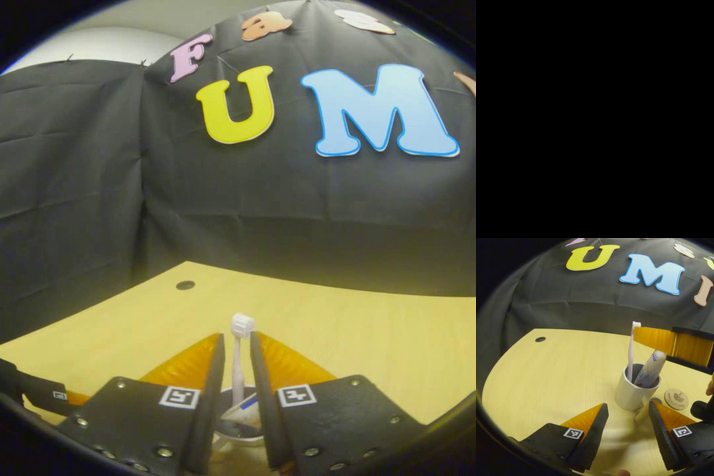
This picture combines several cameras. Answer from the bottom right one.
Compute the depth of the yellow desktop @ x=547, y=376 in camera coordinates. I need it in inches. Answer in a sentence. The yellow desktop @ x=547, y=376 sits about 11.9 in away.
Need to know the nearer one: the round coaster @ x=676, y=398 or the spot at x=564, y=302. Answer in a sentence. It looks like the round coaster @ x=676, y=398 is nearer.
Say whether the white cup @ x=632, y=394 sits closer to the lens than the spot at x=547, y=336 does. yes
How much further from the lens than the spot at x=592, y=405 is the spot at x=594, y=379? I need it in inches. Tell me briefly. Approximately 2.9 in.
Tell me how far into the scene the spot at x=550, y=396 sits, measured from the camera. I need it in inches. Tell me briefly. About 9.6 in from the camera.
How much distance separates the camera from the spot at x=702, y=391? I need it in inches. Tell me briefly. Close to 9.7 in.
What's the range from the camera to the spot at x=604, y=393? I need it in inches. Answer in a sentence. The camera is 10.5 in from the spot at x=604, y=393.
